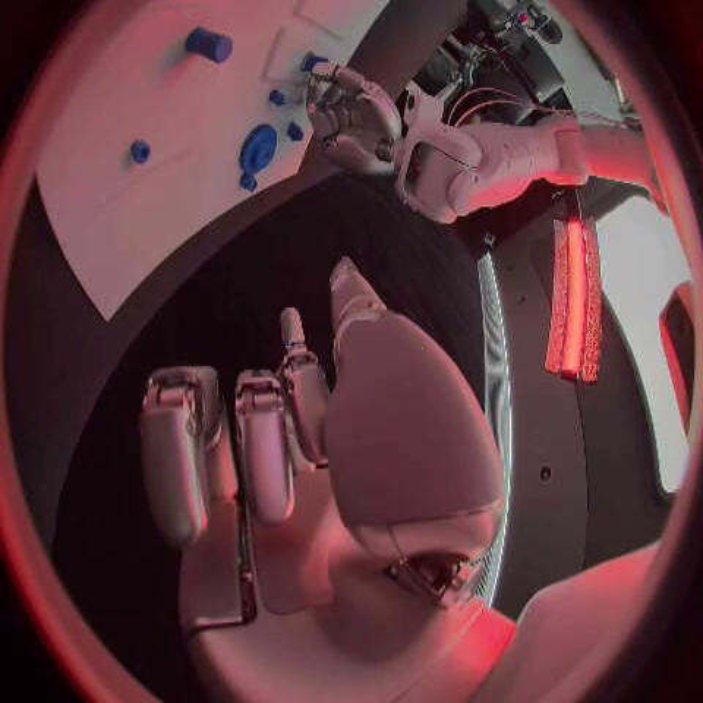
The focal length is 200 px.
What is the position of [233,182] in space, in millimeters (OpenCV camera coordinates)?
(-160, -192, 214)

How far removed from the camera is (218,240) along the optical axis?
292mm

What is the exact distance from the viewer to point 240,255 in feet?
1.15

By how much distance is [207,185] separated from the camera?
0.570ft

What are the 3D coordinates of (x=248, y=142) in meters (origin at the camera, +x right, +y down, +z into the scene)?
(-0.124, -0.211, 0.177)

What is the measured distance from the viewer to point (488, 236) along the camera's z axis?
2032 mm

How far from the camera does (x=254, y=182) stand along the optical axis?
9.08 inches

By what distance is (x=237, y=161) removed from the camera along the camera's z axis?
0.632 ft

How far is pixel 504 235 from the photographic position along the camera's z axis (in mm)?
1880

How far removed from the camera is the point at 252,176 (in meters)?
0.23

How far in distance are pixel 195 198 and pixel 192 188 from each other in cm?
1.7

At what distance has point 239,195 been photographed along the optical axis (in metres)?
0.25

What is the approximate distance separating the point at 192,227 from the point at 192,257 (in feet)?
0.19

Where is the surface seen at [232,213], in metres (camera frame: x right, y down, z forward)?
(-0.200, -0.193, 0.278)

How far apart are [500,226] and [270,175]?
2805 millimetres
